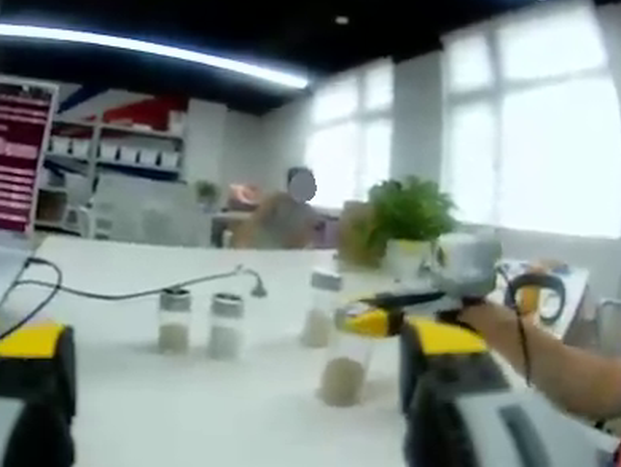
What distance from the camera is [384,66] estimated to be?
11.246 ft

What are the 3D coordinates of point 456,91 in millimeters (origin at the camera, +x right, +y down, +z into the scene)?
(1421, -1226, 2688)

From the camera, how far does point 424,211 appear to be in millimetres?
1148

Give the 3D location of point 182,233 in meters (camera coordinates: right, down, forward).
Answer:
(-0.653, 0.010, 1.617)

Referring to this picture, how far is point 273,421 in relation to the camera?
1.066ft

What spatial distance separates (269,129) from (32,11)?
169.04 inches

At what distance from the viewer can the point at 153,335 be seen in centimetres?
46.6

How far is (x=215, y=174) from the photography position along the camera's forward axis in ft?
17.577

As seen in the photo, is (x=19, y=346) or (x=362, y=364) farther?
(x=362, y=364)

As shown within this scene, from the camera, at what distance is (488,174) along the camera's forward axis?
2488 mm

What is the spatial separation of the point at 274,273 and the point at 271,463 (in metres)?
0.805

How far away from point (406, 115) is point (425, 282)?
253.7 centimetres

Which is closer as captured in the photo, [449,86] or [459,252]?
[459,252]

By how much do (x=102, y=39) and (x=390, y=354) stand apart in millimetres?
3917

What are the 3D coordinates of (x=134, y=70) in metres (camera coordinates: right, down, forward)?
(-2.857, -2.670, 4.446)

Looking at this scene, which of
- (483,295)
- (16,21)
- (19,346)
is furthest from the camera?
(16,21)

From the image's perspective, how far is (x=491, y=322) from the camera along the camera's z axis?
0.320 m

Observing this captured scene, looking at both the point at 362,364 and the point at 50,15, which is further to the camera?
the point at 50,15

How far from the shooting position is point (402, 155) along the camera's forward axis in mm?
3274

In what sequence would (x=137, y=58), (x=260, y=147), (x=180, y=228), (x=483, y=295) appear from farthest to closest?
(x=260, y=147)
(x=137, y=58)
(x=180, y=228)
(x=483, y=295)

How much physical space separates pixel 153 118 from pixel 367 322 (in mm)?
5479

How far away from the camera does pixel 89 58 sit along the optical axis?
374.4cm

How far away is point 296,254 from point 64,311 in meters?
1.115
